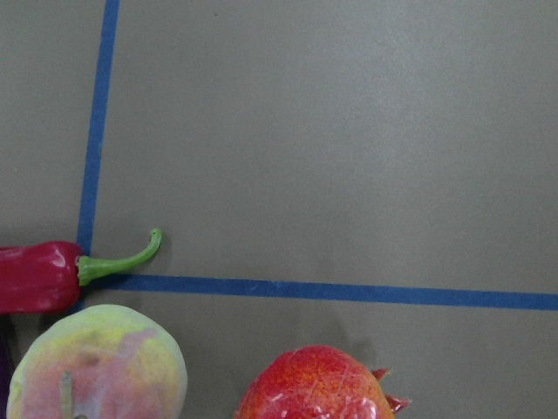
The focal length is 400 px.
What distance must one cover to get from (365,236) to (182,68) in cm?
16.9

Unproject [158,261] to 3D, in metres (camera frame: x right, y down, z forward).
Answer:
(-0.076, 0.033, 0.256)

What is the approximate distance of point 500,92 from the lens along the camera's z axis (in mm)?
274

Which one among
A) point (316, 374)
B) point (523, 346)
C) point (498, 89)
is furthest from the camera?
point (498, 89)

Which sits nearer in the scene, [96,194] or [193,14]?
[96,194]

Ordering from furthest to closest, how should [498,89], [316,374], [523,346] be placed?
1. [498,89]
2. [523,346]
3. [316,374]

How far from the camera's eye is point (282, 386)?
0.605ft

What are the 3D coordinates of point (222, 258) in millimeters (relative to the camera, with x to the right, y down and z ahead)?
(-35, 31, 256)

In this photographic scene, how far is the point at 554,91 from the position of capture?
0.274 metres

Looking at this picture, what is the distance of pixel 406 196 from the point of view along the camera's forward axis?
262 millimetres

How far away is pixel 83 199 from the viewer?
264 mm

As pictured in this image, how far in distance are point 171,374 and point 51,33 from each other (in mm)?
250

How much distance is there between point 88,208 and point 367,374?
0.197 metres

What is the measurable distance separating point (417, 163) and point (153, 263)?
182 mm

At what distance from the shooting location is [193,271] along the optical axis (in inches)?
10.03

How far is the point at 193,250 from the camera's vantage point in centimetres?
25.7

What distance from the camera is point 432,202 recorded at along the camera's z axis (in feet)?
0.856

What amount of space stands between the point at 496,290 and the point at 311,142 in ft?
0.488

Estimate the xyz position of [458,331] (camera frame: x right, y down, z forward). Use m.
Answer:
(0.110, 0.074, 0.246)

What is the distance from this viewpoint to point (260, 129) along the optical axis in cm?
27.1

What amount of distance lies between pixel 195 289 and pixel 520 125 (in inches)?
9.42

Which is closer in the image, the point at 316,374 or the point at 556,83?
the point at 316,374

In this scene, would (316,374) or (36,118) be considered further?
(36,118)
